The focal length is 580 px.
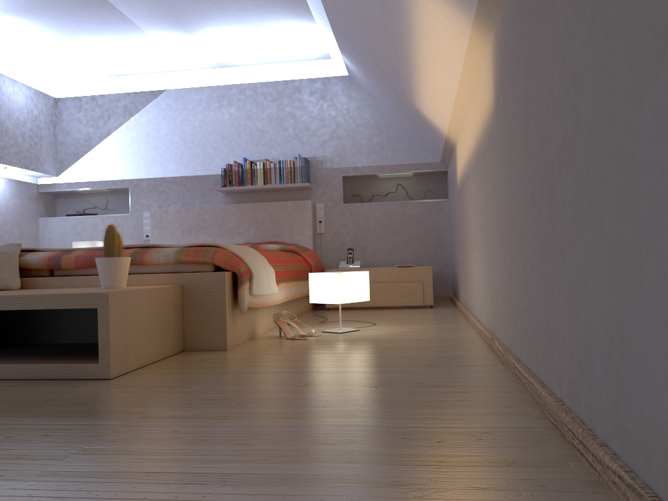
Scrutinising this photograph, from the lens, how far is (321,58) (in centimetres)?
564

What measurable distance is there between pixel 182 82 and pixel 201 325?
3936 mm

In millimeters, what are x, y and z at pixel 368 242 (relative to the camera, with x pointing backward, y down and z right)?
(-5584, -72, 331)

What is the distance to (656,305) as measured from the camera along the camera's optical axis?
78 cm

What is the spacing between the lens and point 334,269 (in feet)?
16.8

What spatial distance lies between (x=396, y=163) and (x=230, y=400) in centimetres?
419

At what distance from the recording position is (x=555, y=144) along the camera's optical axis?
1304 mm

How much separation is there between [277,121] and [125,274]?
3.56 metres

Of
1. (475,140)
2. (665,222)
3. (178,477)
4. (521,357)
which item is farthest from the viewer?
(475,140)

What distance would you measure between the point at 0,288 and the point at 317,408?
185cm

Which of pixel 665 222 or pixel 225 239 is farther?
pixel 225 239

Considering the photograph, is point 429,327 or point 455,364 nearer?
point 455,364

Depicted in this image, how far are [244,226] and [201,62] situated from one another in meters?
1.65

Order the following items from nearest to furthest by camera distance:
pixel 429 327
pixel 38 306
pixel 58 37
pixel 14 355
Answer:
1. pixel 38 306
2. pixel 14 355
3. pixel 429 327
4. pixel 58 37

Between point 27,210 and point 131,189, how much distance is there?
107cm

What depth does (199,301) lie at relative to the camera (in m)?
2.66

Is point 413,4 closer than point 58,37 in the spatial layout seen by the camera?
Yes

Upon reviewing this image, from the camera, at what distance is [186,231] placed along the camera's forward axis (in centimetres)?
574

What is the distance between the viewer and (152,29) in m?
4.84

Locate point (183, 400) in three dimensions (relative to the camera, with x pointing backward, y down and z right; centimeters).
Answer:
(-168, 43, -44)

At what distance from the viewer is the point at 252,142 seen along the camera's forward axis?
5.77m

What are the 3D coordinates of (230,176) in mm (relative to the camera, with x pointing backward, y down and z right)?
(-5586, -715, -998)

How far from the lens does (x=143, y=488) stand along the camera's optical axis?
1013 mm
